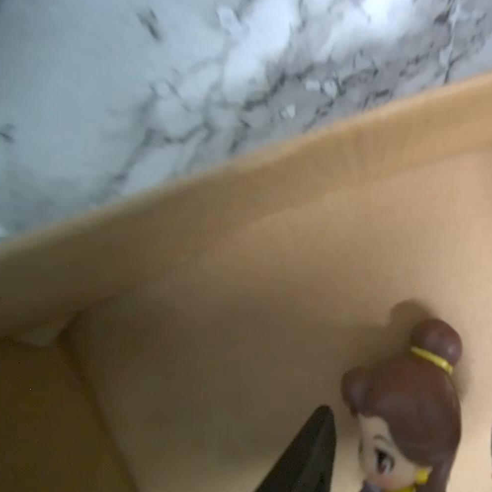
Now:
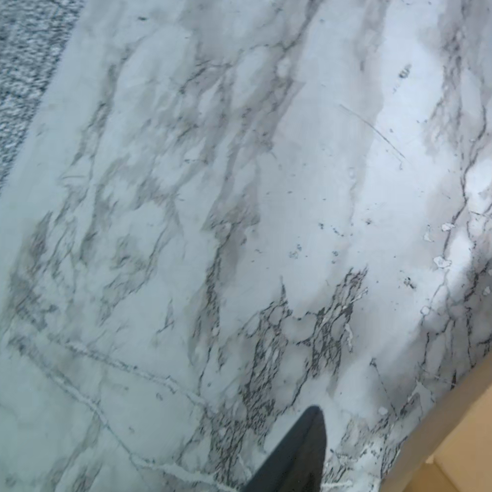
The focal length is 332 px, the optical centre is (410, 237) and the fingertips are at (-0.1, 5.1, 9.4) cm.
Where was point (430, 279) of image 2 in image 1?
[197, 39]
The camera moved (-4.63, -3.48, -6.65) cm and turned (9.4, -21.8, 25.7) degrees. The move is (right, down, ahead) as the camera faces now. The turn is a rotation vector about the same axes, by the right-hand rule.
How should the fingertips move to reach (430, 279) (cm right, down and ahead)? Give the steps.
In image 1: (197, 39)
Lens distortion: small
Without the rotation = (197, 39) rotated by (-9.4, 21.8, -25.7) degrees = (312, 192)
Shift in x = 312 - 430 = -118 px
Pixels from centre = 312 - 410 = -98 px
Depth = (focal length · move right - pixels from centre · move ahead) / shift = (332 · (-4.63) - (-98) · (-6.65)) / (-118) = (-1537.16 - 651.7) / (-118) = -2188.86 / (-118) = 18.5 cm
Right of the camera ≈ 1.1 cm
Down from the camera ≈ 2.2 cm
Offset = (right, down, depth) - fingertips = (1.1, 2.2, 18.5) - (-0.1, 5.1, 9.4) = (1.2, -2.9, 9.1) cm
Between the fingers? no
